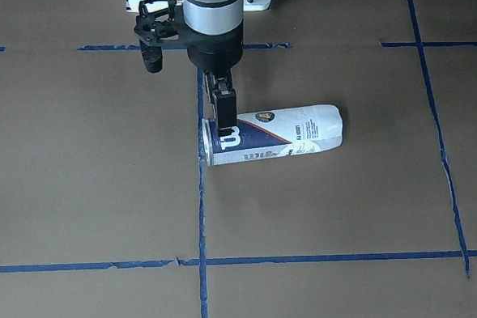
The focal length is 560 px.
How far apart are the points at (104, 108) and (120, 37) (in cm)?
15.2
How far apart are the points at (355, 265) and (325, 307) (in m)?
0.08
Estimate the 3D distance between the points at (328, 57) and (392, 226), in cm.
33.5
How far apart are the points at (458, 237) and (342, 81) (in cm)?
32.8
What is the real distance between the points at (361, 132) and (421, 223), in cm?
18.1
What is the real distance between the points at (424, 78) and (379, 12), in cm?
16.2
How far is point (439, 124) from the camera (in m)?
0.96
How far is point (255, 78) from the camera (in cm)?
97.0
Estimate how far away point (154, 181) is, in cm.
88.2
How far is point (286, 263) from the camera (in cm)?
83.9
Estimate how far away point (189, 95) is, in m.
0.95
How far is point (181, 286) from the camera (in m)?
0.82
